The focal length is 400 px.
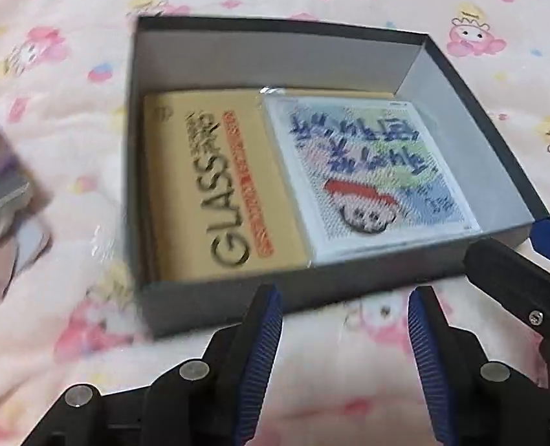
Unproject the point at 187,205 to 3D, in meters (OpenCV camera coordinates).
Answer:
(-0.068, -0.013, 0.302)

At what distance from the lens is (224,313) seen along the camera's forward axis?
23.1cm

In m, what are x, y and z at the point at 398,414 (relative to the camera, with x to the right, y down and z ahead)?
(0.073, 0.122, 0.222)

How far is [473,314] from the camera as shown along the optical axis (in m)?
0.248

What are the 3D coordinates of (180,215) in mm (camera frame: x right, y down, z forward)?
(-72, -5, 297)

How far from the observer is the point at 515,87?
0.396 m

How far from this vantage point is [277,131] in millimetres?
338

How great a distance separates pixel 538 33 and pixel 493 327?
43.3 centimetres

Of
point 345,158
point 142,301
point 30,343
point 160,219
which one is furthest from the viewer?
point 345,158

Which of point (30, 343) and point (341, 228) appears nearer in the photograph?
point (30, 343)

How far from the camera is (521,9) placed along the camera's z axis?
0.432 m

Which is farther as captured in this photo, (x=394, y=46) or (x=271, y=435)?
(x=394, y=46)

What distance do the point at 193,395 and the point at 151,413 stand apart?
0.41 inches

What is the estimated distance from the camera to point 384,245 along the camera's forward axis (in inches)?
11.68

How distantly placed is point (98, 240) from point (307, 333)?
0.167 meters

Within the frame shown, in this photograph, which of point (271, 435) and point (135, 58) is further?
point (135, 58)

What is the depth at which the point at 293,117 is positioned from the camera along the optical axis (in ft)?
1.152

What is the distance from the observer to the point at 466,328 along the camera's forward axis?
0.241 meters

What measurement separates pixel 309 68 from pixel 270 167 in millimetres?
122

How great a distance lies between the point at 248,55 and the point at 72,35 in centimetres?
22.6

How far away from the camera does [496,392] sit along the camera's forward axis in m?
0.065

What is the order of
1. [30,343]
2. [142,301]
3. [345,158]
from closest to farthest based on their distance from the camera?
[142,301]
[30,343]
[345,158]

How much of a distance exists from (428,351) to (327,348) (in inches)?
5.86
